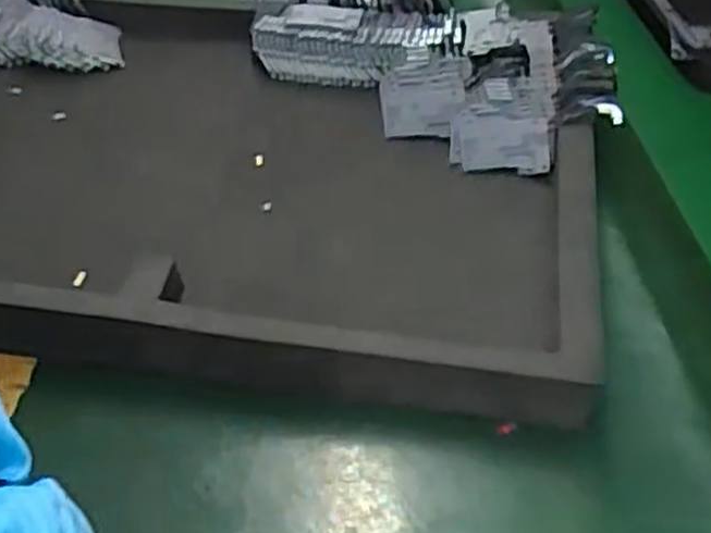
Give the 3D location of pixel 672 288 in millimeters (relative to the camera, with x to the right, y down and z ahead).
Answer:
(164, 11, 437)

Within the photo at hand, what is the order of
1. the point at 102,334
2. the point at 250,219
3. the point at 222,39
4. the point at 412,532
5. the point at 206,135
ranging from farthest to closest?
the point at 222,39 → the point at 206,135 → the point at 250,219 → the point at 102,334 → the point at 412,532

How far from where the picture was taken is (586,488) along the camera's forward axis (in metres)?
0.38

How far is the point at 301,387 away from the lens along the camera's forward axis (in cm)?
40.0

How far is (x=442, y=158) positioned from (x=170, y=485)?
242 millimetres

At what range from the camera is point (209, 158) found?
503 mm

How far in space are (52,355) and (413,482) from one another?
18.8 centimetres

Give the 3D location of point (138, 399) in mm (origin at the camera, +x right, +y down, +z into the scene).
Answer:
(-106, 65, 413)

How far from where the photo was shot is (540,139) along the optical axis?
0.48 m

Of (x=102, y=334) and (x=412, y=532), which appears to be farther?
(x=102, y=334)

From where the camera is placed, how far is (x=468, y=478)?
15.04 inches

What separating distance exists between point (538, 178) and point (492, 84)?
6.5cm

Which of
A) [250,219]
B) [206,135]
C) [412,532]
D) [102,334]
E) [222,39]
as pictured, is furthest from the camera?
[222,39]

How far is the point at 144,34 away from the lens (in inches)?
23.36

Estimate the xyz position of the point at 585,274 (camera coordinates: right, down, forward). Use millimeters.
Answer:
(118, 4, 434)

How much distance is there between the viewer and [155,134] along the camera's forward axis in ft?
1.73

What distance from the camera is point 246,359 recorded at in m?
0.39

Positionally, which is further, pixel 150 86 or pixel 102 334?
pixel 150 86

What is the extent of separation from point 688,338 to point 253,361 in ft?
0.70

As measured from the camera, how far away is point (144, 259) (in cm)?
42.0

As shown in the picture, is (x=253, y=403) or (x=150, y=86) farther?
(x=150, y=86)

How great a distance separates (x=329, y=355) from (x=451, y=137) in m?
0.18

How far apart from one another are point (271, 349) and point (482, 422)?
0.345 feet
